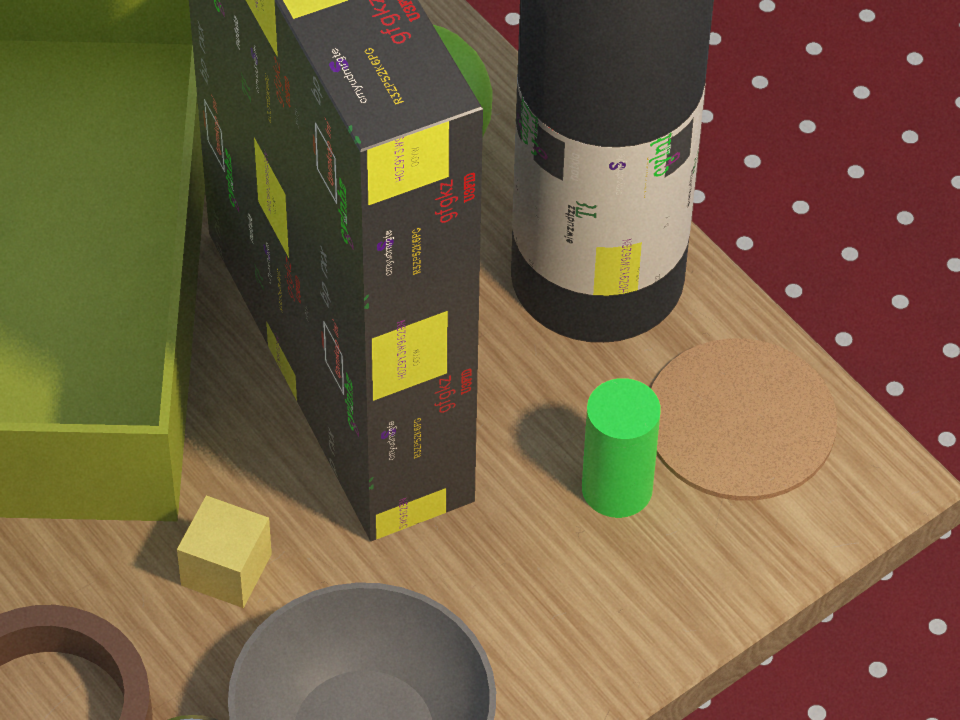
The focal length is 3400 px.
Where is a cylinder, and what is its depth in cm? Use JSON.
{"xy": [620, 447], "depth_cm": 158.3}
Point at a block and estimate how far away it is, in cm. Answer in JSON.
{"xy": [224, 551], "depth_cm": 158.1}
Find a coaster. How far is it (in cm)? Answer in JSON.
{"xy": [743, 419], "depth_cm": 166.2}
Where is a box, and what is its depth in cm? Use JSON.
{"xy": [353, 232], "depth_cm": 143.8}
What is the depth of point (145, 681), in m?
1.551
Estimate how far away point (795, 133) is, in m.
2.615
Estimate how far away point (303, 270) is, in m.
1.553
